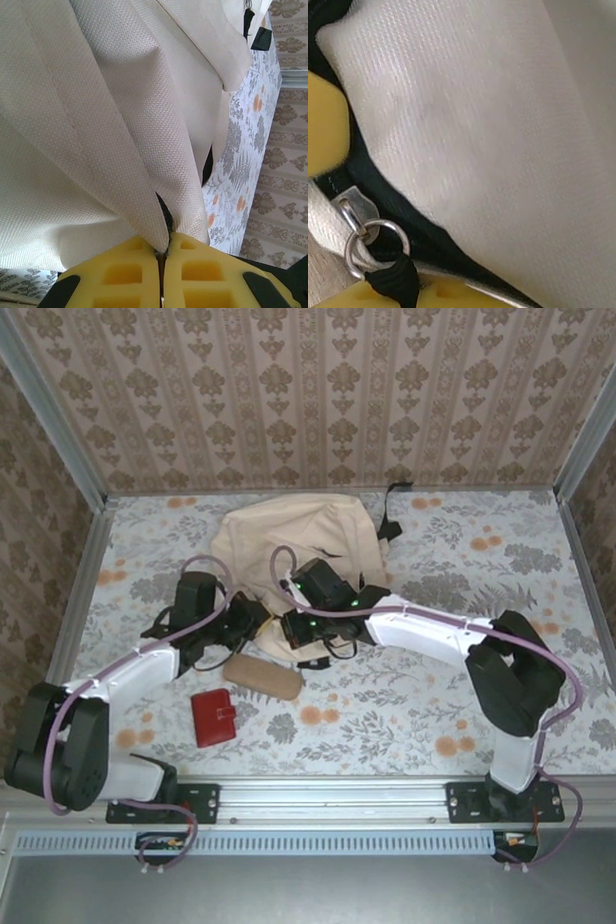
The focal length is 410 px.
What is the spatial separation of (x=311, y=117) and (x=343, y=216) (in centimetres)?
3.1

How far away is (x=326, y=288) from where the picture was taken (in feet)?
0.546

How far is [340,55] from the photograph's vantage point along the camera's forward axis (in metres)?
0.086

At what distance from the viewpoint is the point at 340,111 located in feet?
0.276

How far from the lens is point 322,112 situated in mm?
79

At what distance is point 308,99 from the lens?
0.076 metres

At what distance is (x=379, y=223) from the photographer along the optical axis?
0.099 metres

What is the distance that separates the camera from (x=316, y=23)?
8.9 cm

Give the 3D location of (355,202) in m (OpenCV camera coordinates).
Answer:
(-0.026, 0.012, 0.098)

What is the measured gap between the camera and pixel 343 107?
0.085 meters

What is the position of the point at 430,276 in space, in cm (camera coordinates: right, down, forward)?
(-0.7, 2.6, 8.8)

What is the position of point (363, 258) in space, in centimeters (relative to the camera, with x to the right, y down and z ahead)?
(-2.3, 2.4, 9.4)

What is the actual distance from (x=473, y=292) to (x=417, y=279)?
0.012 m

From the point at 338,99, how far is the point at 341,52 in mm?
11

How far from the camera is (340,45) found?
0.086 m
